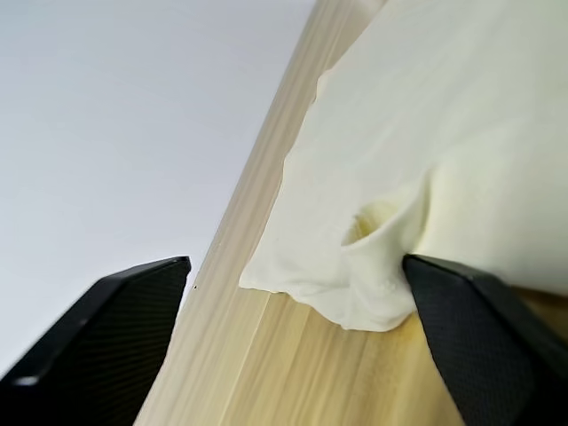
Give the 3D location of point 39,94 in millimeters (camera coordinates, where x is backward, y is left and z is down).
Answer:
(-457, 430, -232)

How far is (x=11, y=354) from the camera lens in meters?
0.45

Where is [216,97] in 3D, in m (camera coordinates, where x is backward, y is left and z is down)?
(-0.576, 0.156, -0.283)

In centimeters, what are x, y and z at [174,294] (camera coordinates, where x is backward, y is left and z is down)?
(-8.7, 3.7, 2.1)

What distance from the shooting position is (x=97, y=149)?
0.49 meters

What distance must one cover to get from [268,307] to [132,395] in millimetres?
193

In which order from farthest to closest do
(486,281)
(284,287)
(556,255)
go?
(284,287)
(556,255)
(486,281)

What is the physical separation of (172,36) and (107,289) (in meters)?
0.66

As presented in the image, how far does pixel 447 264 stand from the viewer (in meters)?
0.08

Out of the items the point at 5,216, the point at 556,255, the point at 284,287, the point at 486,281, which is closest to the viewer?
the point at 486,281

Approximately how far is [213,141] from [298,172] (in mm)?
334

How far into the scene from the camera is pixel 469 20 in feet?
0.58

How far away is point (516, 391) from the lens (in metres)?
0.05

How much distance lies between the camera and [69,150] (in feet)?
1.56

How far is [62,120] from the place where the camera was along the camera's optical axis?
0.47 m

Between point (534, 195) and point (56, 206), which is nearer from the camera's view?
point (534, 195)

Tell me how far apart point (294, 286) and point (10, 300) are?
0.53 m

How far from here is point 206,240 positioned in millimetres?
573

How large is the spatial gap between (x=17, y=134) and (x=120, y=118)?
160mm

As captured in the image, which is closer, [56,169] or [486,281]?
[486,281]

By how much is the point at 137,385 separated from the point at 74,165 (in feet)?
1.83

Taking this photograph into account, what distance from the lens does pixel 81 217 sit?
1.588ft

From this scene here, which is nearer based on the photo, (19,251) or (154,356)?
(154,356)
